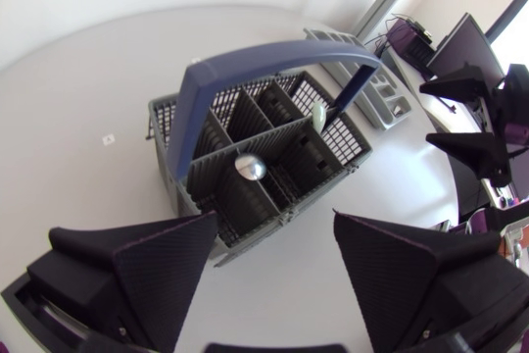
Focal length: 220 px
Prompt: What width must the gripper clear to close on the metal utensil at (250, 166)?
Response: 3.0 cm.

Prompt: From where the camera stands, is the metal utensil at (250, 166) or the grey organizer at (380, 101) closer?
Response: The metal utensil.

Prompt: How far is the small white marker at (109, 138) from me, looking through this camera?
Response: 25.4 cm.

